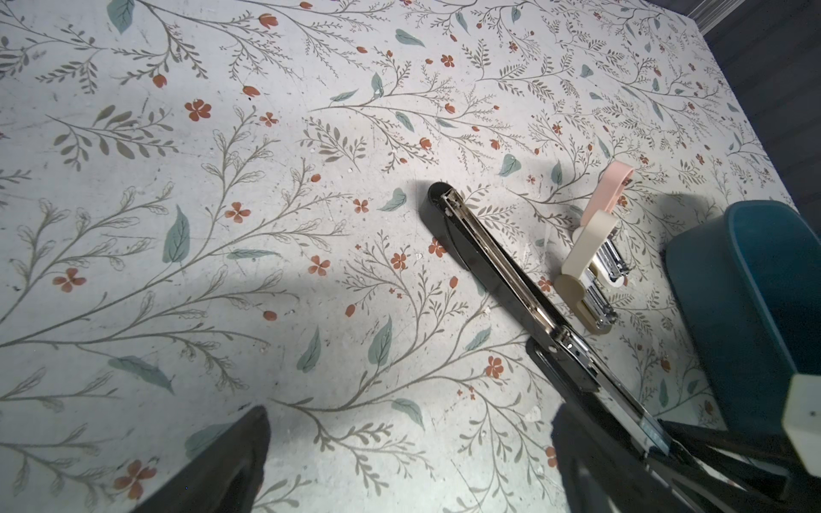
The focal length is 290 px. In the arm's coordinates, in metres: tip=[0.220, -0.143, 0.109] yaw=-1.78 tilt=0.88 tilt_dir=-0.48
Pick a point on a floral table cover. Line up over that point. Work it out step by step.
Floral table cover: at (229, 143)
Where the gripper would land: (360, 401)
Gap right in the image ≈ -0.103 m
Gap up in the image ≈ 0.159 m
Image right, in the arm's axes = (cos(yaw), sin(yaw)) = (cos(-1.78), sin(-1.78)) = (-0.208, -0.978)
Image up, in the arm's axes = (-sin(yaw), cos(yaw)) = (0.978, -0.208)
Move = gap right · image right + gap up · image up = -0.103 · (-0.208, -0.978) + 0.159 · (0.978, -0.208) = (0.177, 0.068) m
Target = tip + move = (0.220, -0.143) + (0.177, 0.068) = (0.397, -0.075) m
Distance to move = √(0.177² + 0.068²) = 0.190 m
Already lined up (within 0.02 m)? 0.190 ≥ 0.02, so no
